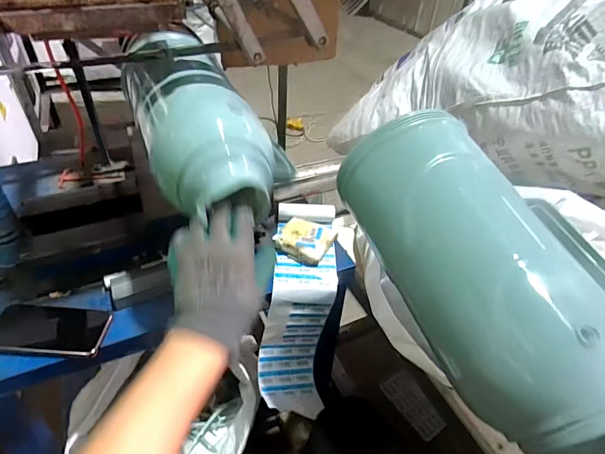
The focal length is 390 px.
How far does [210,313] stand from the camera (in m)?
0.363

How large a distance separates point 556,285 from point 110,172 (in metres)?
0.876

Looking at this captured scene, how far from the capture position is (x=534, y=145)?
2.875ft

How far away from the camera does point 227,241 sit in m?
0.388

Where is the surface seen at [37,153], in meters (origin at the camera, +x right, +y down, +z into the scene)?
(-1.290, -0.355, 1.831)

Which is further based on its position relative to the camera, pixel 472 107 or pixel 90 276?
pixel 472 107

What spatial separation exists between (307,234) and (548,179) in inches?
24.21

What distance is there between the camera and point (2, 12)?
1.244 feet

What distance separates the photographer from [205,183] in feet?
1.314

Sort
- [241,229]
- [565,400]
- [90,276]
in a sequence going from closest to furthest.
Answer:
[565,400] < [241,229] < [90,276]

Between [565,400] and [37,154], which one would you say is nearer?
[565,400]

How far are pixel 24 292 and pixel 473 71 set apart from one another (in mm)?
1097

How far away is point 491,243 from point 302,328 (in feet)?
1.359

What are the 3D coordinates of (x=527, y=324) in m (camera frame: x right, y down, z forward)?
(0.184, 0.080, 0.326)

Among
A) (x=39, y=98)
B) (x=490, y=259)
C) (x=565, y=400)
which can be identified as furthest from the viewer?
(x=39, y=98)

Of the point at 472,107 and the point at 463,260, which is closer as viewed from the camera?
the point at 463,260

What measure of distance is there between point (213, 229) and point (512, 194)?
300 mm

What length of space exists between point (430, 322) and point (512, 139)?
2.321 feet

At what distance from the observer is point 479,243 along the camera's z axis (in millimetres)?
370

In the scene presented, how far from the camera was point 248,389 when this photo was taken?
79.9cm

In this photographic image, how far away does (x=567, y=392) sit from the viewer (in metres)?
0.302

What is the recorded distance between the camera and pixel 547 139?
2.787 feet

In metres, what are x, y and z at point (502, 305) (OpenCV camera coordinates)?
(0.170, 0.067, 0.338)
